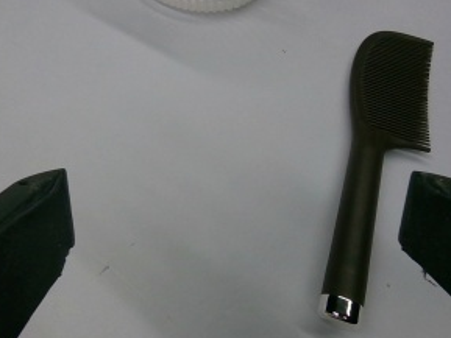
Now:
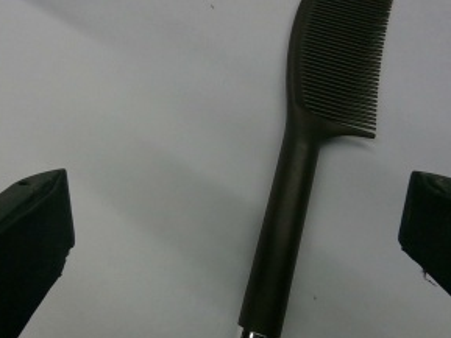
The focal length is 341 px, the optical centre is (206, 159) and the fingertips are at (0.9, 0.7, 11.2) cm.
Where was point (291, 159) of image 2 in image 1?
[360, 160]
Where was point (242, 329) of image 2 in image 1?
[328, 295]
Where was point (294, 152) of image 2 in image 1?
[363, 154]
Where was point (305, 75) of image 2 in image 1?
[366, 102]
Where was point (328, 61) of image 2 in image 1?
[384, 92]
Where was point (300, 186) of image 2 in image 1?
[371, 180]
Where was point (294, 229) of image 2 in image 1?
[368, 214]
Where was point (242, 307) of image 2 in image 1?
[324, 280]
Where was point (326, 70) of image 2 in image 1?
[384, 100]
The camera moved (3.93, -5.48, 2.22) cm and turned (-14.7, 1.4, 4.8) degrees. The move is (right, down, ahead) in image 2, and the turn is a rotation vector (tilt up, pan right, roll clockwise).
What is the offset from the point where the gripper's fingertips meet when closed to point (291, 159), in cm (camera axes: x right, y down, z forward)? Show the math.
Match in image 1: (360, 160)
Lens distortion: small
Corrected for the turn = (360, 160) rotated by (14.7, -1.4, -4.8) degrees = (351, 58)
Disparity in y = 58 - 159 = -101 px
Pixels from centre = 58 - 159 = -101 px
Depth = (focal length * move down - pixels from centre * move ahead) / disparity = (341 * (-5.48) - (-101) * 2.22) / (-101) = (-1868.68 - (-224.22)) / (-101) = -1644.46 / (-101) = 16.3 cm
Right of the camera = (x - centre x) * depth / focal length = (291 - 206) * 16.3 / 341 = 4.1 cm
Down from the camera = (y - centre y) * depth / focal length = (159 - 159) * 16.3 / 341 = 0.0 cm
Offset = (right, down, depth) - fingertips = (4.1, 0.0, 16.3) - (0.9, 0.7, 11.2) = (3.2, -0.7, 5.1) cm
If I closed now, would that point be between the fingertips? no
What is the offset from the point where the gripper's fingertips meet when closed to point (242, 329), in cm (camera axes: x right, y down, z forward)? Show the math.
Match in image 1: (328, 295)
Lens distortion: small
Corrected for the turn = (328, 295) rotated by (14.7, -1.4, -4.8) degrees = (318, 191)
Disparity in y = 191 - 329 = -138 px
Pixels from centre = 191 - 159 = 32 px
Depth = (focal length * move down - pixels from centre * move ahead) / disparity = (341 * (-5.48) - 32 * 2.22) / (-138) = (-1868.68 - 71.04) / (-138) = -1939.72 / (-138) = 14.1 cm
Right of the camera = (x - centre x) * depth / focal length = (242 - 206) * 14.1 / 341 = 1.5 cm
Down from the camera = (y - centre y) * depth / focal length = (329 - 159) * 14.1 / 341 = 7.0 cm
Offset = (right, down, depth) - fingertips = (1.5, 7.0, 14.1) - (0.9, 0.7, 11.2) = (0.6, 6.3, 2.9) cm
If I closed now, would that point be between the fingertips? no
